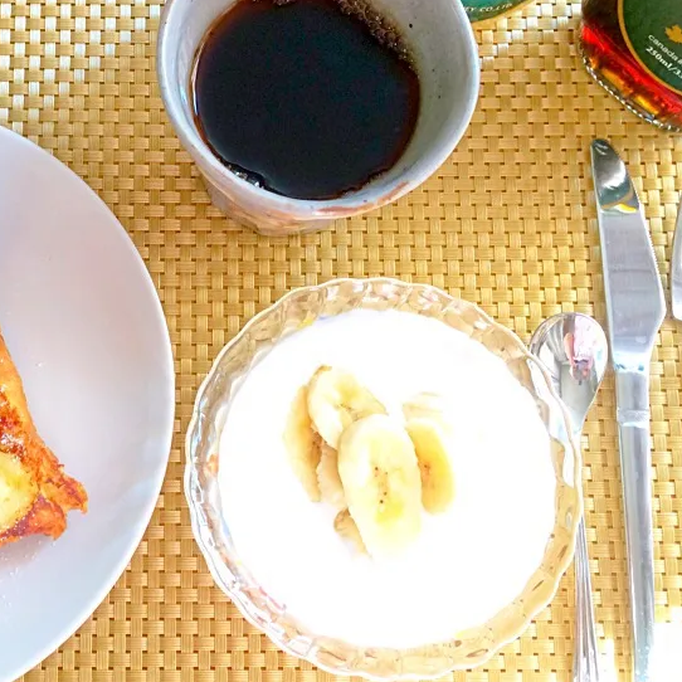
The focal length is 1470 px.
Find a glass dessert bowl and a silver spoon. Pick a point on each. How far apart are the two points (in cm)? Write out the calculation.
Glass dessert bowl: pixel (449, 550), depth ≈ 47.5 cm
Silver spoon: pixel (575, 389), depth ≈ 50.8 cm
Difference across the image ≈ 7.0 cm
Depth difference = 50.8 - 47.5 = 3.3 cm
Straight-line distance = sqrt(difference across the image^2 + depth difference^2) = sqrt(7.0^2 + 3.3^2) = 7.7 cm
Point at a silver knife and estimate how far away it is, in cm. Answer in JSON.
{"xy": [631, 381], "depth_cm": 51.0}
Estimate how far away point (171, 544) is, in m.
0.504
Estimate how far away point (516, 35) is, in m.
0.545
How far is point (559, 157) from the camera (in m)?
0.537
